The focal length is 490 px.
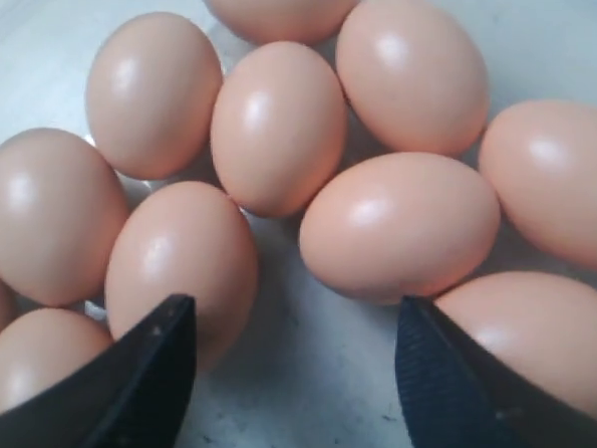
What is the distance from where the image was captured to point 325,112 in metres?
0.143

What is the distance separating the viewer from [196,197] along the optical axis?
135 millimetres

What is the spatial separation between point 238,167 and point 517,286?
0.081m

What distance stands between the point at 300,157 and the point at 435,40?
52 millimetres

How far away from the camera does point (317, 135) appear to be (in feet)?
0.464

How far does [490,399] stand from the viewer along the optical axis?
0.076m

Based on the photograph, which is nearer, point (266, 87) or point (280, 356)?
point (266, 87)

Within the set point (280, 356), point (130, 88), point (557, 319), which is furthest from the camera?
point (280, 356)

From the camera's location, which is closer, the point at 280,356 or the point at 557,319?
the point at 557,319

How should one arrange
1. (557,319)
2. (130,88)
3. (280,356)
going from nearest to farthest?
(557,319), (130,88), (280,356)

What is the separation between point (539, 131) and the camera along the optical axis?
0.135m

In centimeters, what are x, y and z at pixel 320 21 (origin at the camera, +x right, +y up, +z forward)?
(0.7, 6.4, 15.4)

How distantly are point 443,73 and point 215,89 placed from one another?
0.069 metres

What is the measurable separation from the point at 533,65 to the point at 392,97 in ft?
0.255

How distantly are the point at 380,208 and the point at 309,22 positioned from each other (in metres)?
0.066

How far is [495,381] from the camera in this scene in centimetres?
8.3

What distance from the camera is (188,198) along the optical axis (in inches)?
5.28

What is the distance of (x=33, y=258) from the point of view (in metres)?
0.138

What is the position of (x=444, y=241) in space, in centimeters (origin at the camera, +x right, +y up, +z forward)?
(3.9, -0.5, 13.3)

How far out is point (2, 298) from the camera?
5.88 inches

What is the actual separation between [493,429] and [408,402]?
1.64 inches

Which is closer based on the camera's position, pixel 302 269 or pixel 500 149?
pixel 500 149

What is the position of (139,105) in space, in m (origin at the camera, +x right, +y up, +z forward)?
(-0.047, 0.035, 0.147)
